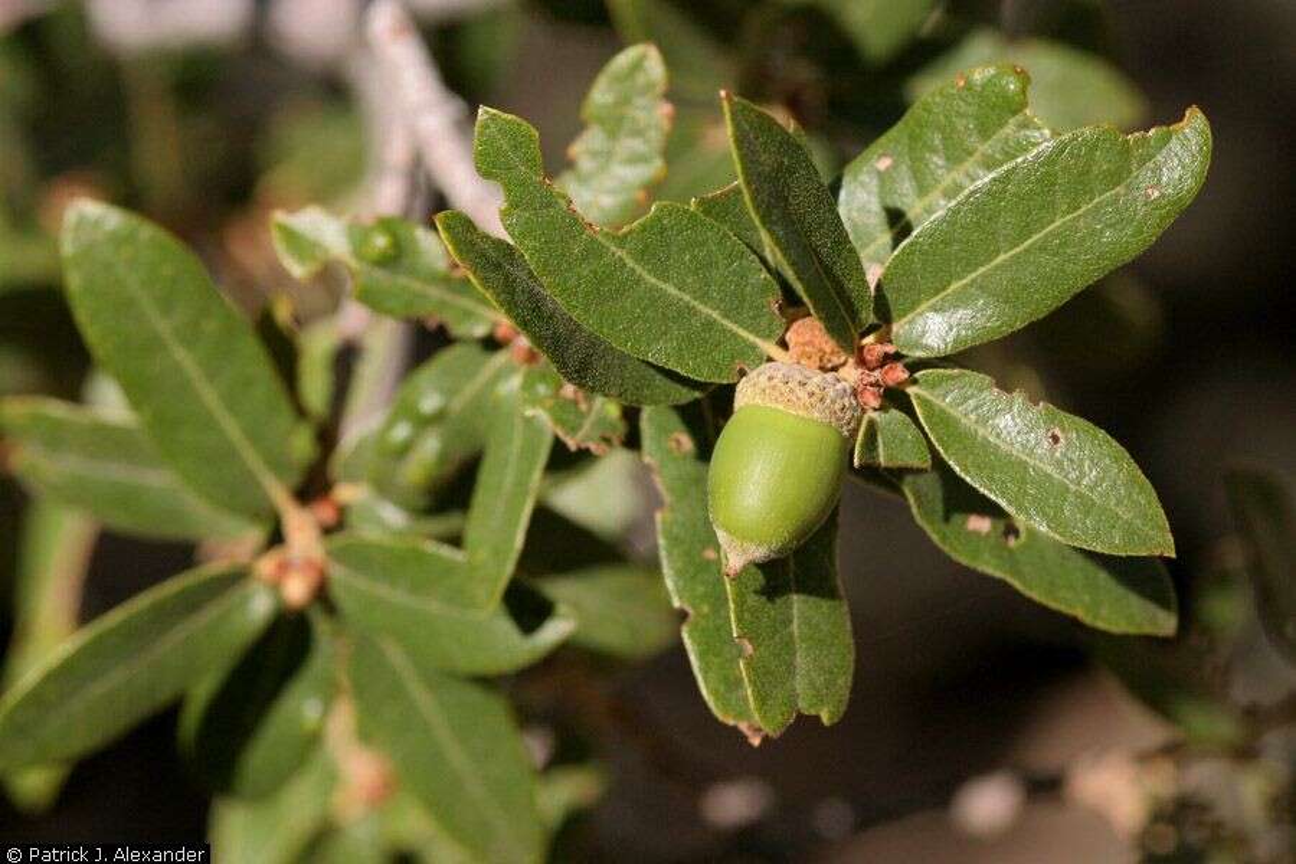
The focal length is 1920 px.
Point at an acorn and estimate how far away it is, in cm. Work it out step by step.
Pixel: (779, 461)
Edges: (732, 575), (815, 370)
Apparent span = sqrt((815 - 732)^2 + (575 - 370)^2) = 221 px
True span ≈ 1.7 cm
Depth = focal length * true span / apparent span = 1920 * 1.7 / 221 = 14.8 cm
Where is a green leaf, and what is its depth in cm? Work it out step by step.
Pixel: (1040, 232)
Edges: (893, 321), (1210, 131)
Apparent span = sqrt((1210 - 893)^2 + (321 - 131)^2) = 370 px
True span ≈ 2.9 cm
Depth = focal length * true span / apparent span = 1920 * 2.9 / 370 = 15.0 cm
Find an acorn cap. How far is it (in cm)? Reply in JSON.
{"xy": [802, 395], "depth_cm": 14.8}
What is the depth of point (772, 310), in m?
0.155
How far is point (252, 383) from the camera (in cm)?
19.1
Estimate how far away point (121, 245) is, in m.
0.184
